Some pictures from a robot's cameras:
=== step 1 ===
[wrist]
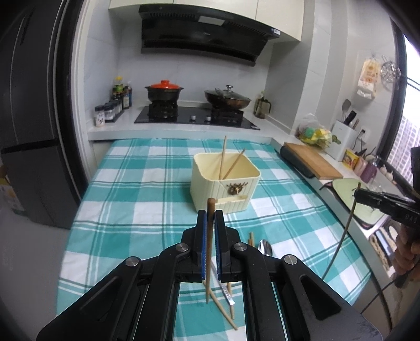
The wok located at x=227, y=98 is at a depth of 87 cm.
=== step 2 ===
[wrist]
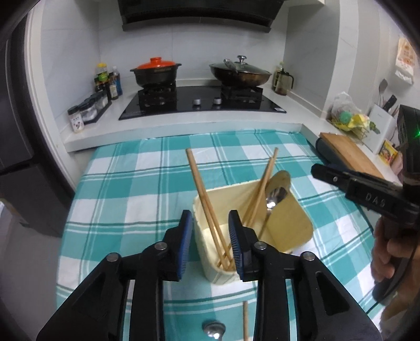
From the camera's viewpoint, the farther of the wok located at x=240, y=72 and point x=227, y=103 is point x=227, y=103.
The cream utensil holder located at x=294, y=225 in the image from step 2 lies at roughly 23 cm from the camera.
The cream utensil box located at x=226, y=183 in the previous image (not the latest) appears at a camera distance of 36 cm.
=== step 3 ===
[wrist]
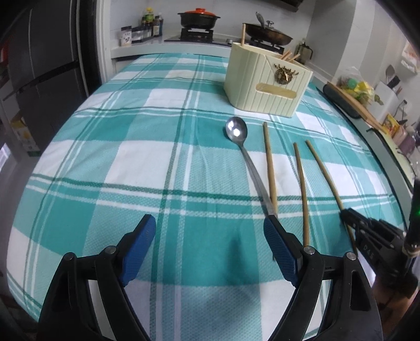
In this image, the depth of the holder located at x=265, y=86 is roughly 25 cm.
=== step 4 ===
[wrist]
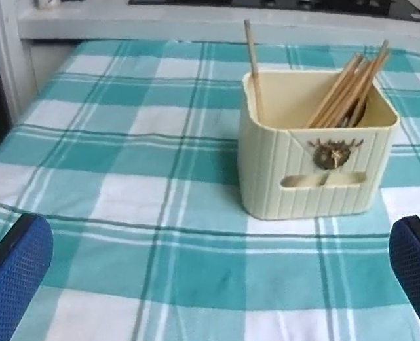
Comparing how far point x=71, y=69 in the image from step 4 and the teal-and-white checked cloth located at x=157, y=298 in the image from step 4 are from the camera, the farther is point x=71, y=69 in the image from step 4.
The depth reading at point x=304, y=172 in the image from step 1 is 63 cm.
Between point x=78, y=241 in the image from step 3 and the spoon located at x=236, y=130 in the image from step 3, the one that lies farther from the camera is the spoon located at x=236, y=130 in the image from step 3.
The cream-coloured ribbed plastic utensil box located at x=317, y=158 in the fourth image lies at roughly 39 cm from the camera.
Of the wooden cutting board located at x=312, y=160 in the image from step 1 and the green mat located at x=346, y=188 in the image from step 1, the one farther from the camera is the wooden cutting board.
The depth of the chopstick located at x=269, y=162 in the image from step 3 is 21 cm.
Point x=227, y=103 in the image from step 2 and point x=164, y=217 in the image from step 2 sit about 55 cm from each other.
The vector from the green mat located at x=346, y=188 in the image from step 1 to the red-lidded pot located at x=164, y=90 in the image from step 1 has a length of 103 cm.
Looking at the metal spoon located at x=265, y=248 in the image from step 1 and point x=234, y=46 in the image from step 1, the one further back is point x=234, y=46 in the image from step 1.
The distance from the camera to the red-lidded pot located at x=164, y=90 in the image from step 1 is 81 cm.
